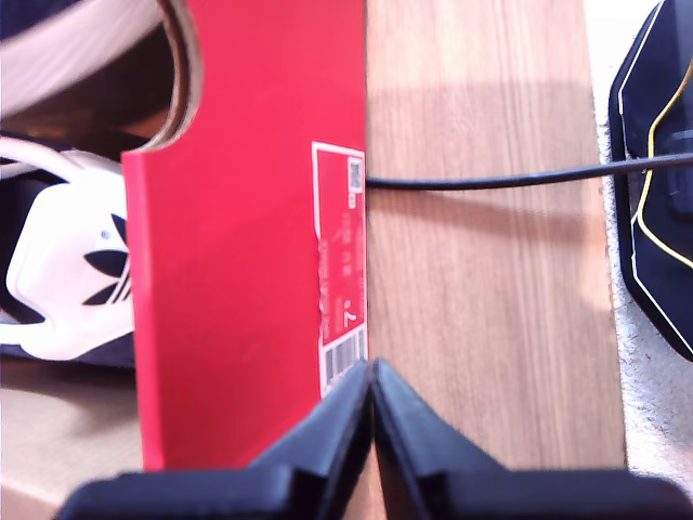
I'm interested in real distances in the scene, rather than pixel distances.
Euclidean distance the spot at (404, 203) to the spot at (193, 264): 10.9 centimeters.
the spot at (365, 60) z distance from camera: 19.8 centimeters.
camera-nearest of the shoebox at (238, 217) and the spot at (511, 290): The shoebox at (238, 217).
